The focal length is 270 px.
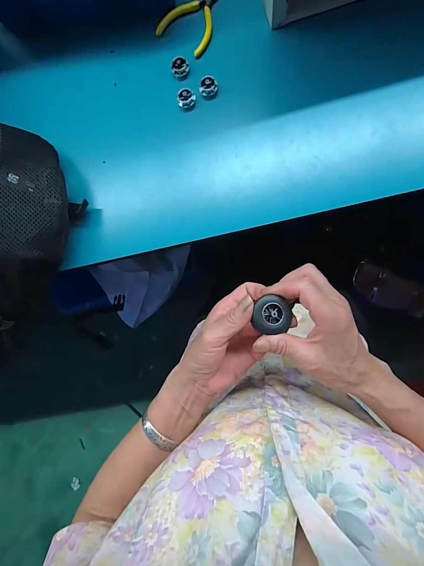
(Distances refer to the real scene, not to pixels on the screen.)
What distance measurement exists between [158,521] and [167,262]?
0.66m

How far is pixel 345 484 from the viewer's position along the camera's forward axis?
19.5 cm

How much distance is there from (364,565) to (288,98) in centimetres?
46.8

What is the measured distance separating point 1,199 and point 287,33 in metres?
0.45

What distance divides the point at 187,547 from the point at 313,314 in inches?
7.38

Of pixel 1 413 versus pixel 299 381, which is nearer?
pixel 299 381

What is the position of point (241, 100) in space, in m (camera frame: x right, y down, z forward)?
(0.041, -0.258, 0.386)

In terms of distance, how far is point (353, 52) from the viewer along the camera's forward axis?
1.199 feet

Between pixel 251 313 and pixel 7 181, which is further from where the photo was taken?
pixel 7 181

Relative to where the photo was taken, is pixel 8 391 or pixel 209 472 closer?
pixel 209 472

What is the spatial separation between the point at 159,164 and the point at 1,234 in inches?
8.83

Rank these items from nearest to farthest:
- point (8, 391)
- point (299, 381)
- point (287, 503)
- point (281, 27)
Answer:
point (287, 503) < point (299, 381) < point (281, 27) < point (8, 391)

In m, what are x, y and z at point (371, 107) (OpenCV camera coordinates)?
(0.211, -0.232, 0.361)

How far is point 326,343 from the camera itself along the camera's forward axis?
240mm

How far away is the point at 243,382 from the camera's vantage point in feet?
1.18

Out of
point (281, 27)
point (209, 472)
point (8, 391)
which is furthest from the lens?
point (8, 391)

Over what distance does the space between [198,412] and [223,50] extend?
1.597 feet

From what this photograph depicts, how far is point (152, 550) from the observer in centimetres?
17.8

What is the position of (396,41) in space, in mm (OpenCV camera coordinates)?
(243, -317, 359)

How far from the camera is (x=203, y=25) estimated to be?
1.304ft

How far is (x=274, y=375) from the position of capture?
340 mm

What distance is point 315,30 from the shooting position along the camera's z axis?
0.37 meters

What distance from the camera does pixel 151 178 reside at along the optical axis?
0.40 metres
